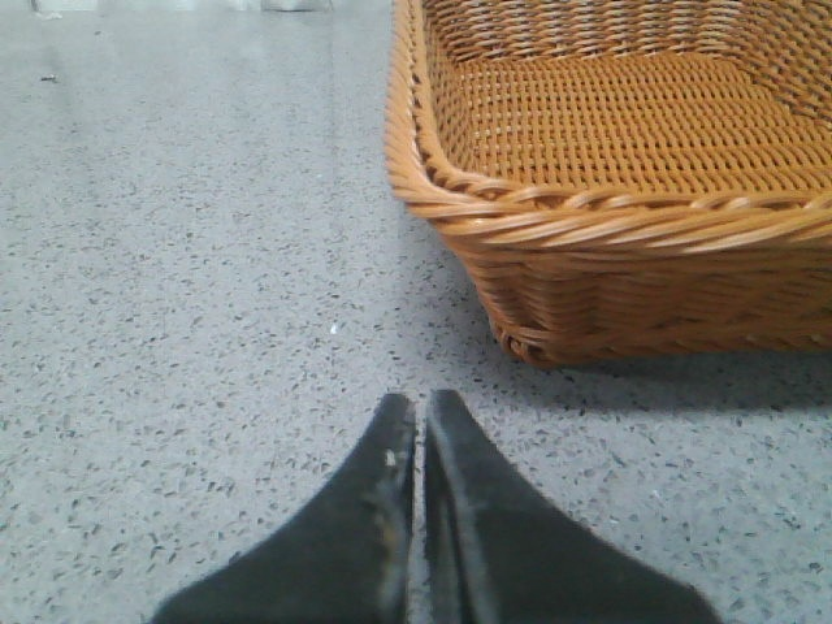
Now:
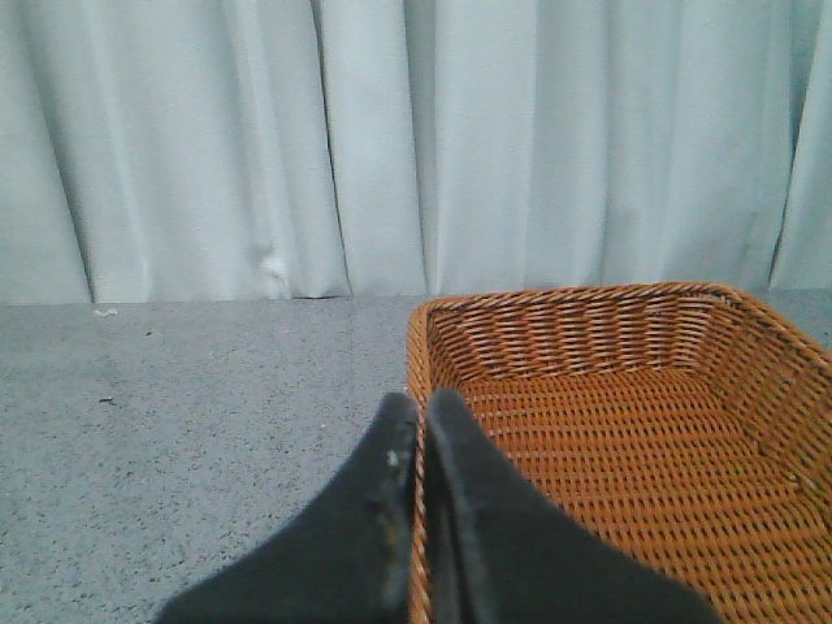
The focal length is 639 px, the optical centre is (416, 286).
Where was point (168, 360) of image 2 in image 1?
[119, 53]
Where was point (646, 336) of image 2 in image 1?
[671, 15]
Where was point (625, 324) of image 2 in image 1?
[649, 2]
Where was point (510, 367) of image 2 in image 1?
[512, 49]
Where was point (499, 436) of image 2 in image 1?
[497, 103]
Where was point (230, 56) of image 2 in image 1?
out of view
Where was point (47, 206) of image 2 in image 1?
out of view
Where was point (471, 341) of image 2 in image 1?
[468, 15]
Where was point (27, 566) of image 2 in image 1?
out of view
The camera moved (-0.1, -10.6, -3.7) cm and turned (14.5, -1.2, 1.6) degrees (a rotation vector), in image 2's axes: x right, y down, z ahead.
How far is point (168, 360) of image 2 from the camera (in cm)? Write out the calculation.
Match in image 1: (119, 53)
Lens distortion: small
Corrected for the turn = (119, 53) rotated by (-14.5, 1.2, -1.6) degrees = (147, 233)
Shift in y = 233 - 360 = -127 px
Pixels from centre = 233 - 286 = -53 px
Depth = (focal length * move down - pixels from centre * move ahead) / shift = (639 * (-10.6) - (-53) * (-3.7)) / (-127) = (-6773.4 - 196.1) / (-127) = -6969.5 / (-127) = 54.9 cm
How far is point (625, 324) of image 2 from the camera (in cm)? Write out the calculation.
Match in image 1: (649, 2)
Lens distortion: small
Corrected for the turn = (649, 2) rotated by (-14.5, 1.2, -1.6) degrees = (641, 172)
Shift in y = 172 - 324 = -152 px
Pixels from centre = 172 - 286 = -114 px
Depth = (focal length * move down - pixels from centre * move ahead) / shift = (639 * (-10.6) - (-114) * (-3.7)) / (-152) = (-6773.4 - 421.8) / (-152) = -7195.2 / (-152) = 47.3 cm
